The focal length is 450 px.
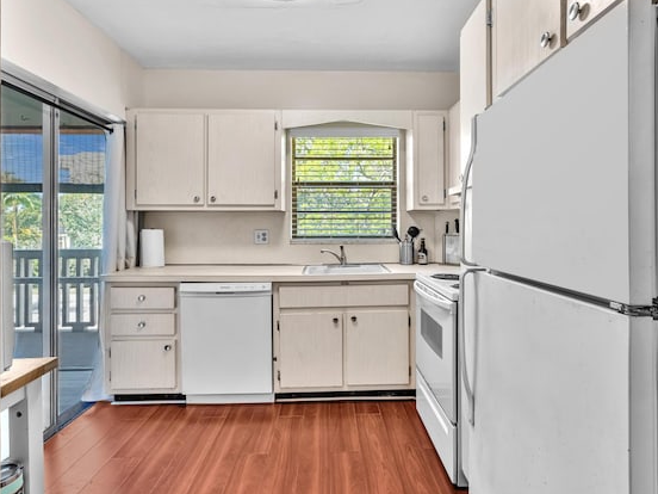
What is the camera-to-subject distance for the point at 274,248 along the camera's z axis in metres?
3.57

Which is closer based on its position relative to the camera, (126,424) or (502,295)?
(502,295)

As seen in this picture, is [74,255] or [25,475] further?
[74,255]

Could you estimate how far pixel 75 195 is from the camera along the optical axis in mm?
2801

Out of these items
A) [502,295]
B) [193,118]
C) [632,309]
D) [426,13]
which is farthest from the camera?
[193,118]

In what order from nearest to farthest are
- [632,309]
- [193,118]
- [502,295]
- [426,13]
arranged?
[632,309] < [502,295] < [426,13] < [193,118]

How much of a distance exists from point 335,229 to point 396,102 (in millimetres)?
1124

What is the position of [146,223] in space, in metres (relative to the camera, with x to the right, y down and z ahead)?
(-1.43, -0.18, 3.53)

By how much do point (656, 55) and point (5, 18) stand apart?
253 centimetres

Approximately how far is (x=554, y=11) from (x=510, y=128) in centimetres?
34

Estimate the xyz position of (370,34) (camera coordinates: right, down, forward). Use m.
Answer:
(0.27, -1.39, 2.91)

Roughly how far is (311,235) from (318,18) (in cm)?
157

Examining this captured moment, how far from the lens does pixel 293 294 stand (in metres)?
2.92

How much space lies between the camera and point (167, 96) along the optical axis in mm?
3522

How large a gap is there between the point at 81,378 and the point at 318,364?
5.03 ft

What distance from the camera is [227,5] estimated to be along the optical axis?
2543mm

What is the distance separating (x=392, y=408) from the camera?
286cm

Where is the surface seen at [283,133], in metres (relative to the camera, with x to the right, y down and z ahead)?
(-0.34, -0.85, 3.33)

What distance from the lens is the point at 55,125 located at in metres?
2.60

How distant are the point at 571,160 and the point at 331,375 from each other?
2.34m

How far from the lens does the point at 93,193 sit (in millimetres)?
2954

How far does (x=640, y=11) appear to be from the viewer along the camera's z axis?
0.71 m

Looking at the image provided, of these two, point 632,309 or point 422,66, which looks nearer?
point 632,309
